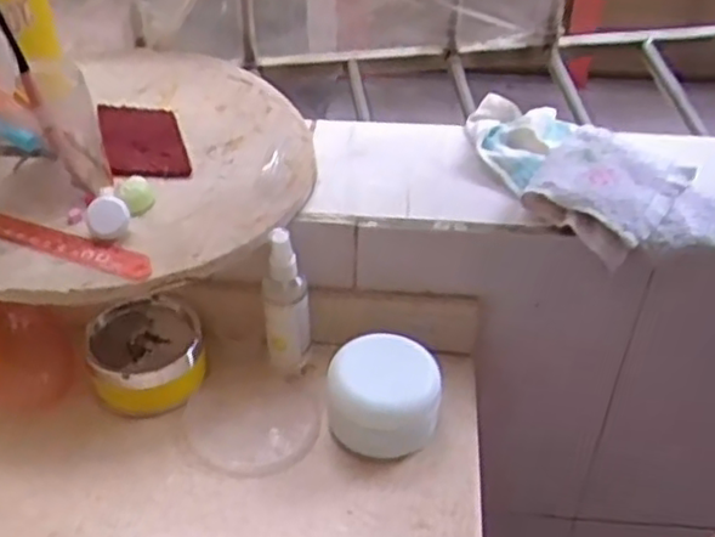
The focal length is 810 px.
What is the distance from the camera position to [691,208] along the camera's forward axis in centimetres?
68.1

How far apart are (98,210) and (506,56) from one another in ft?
1.87

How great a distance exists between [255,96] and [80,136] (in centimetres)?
18.5

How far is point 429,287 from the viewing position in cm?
71.2

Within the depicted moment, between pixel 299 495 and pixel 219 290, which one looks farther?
pixel 219 290

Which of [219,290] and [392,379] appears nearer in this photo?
[392,379]

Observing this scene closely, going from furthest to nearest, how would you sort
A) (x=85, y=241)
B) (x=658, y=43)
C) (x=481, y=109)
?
(x=658, y=43) > (x=481, y=109) > (x=85, y=241)

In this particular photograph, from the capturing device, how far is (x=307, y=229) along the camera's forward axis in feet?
2.23

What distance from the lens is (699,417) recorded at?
82.0 centimetres

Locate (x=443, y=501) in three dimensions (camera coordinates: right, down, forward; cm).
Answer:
(6.6, 18.0, 62.7)

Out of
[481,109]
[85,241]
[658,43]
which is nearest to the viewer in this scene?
[85,241]

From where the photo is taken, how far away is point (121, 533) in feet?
1.96

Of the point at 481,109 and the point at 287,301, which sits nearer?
the point at 287,301

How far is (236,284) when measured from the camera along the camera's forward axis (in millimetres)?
732

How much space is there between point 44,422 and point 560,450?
0.52 metres

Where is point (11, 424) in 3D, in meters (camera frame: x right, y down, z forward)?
(-0.293, 0.132, 0.671)

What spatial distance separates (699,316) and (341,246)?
324mm

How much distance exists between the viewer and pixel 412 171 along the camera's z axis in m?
0.73

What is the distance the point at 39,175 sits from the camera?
0.68 metres

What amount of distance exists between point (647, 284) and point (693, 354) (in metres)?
0.11

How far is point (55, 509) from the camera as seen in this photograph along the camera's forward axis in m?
0.61

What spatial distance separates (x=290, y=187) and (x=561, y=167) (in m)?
0.23

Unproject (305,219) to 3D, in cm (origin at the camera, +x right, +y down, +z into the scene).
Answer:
(-4.4, -4.1, 67.9)
